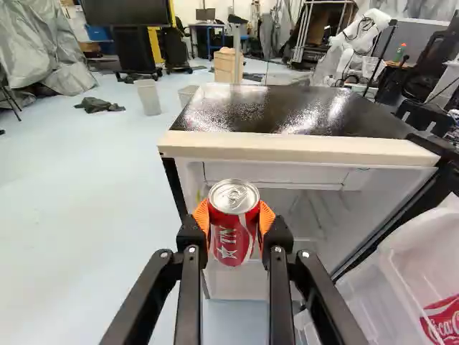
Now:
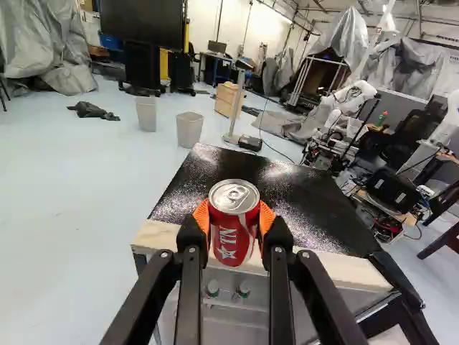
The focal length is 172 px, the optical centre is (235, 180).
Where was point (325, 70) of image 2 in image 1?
[329, 13]
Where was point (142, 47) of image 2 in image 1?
[130, 30]
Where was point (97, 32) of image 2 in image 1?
[83, 27]
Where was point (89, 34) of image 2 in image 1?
[76, 31]
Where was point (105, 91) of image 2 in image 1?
[105, 85]
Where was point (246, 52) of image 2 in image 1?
[237, 13]
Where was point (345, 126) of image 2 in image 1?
[360, 69]
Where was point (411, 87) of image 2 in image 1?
[429, 12]
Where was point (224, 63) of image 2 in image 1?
[216, 31]
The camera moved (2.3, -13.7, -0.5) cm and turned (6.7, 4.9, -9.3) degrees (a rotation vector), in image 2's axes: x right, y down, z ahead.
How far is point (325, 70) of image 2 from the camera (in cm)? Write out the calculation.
In image 1: (329, 13)
Lens distortion: too large to triangulate
Estimated depth: about 427.5 cm
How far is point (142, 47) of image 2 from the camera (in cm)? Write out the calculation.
In image 1: (130, 30)
Lens distortion: small
With the camera's turn undone = (130, 30) rotated by (-6.7, -4.9, 9.3) degrees = (144, 41)
Disparity in y = 41 - 47 = -6 px, too small to triangulate
Estimated depth: about 324.7 cm
